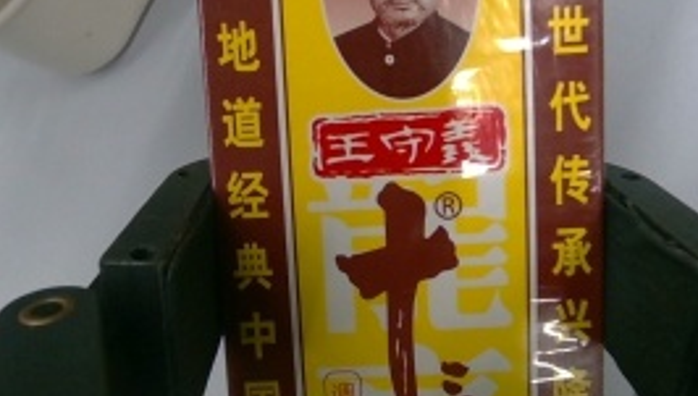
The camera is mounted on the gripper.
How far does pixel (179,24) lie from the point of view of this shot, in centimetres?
Its depth is about 20.0 centimetres.
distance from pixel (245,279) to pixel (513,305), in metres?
Roughly 0.037 metres in a straight line.
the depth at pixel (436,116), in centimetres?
7.5 centimetres.
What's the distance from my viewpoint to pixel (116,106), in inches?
8.0 inches from the camera.
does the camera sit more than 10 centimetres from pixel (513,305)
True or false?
false
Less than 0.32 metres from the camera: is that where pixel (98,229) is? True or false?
true
